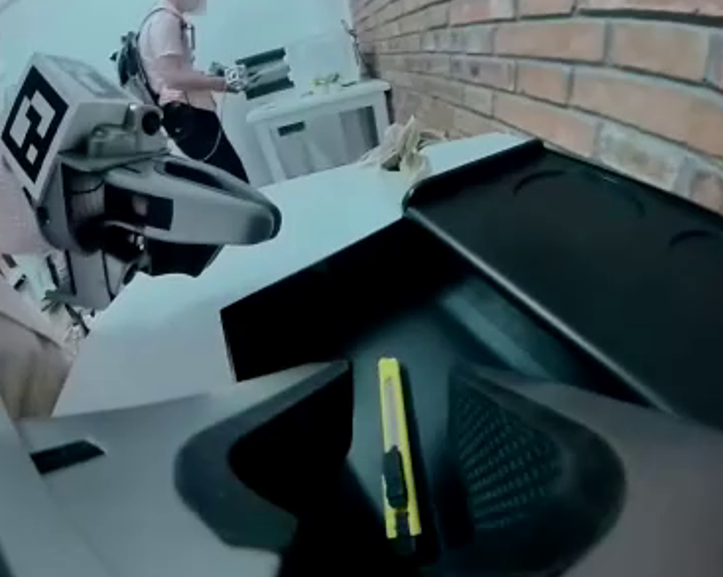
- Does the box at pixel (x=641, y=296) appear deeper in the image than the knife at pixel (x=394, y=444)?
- Nope.
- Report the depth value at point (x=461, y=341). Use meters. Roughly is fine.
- Approximately 0.18 m.
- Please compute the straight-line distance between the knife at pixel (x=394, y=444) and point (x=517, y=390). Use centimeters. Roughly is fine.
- Approximately 9 cm.
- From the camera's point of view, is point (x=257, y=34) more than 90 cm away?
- Yep.
